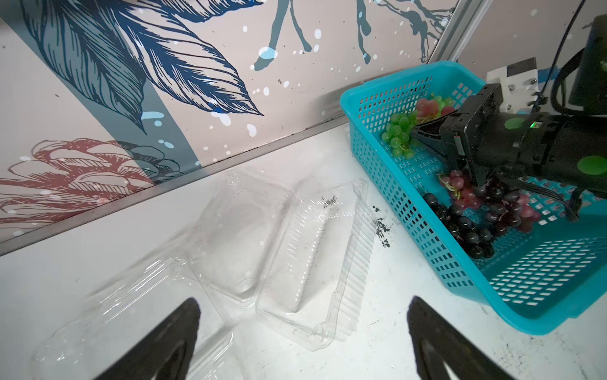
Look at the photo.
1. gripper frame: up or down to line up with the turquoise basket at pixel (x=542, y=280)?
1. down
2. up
1.
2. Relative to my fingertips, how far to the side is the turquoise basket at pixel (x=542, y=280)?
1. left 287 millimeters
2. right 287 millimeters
2.
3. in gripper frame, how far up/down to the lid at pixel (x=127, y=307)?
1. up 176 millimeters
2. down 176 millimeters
2.
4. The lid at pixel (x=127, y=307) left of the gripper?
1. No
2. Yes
2.
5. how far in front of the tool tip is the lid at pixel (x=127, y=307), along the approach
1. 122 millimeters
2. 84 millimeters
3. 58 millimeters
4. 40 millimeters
1.
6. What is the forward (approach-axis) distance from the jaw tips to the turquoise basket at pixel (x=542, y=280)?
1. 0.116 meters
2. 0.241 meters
1.
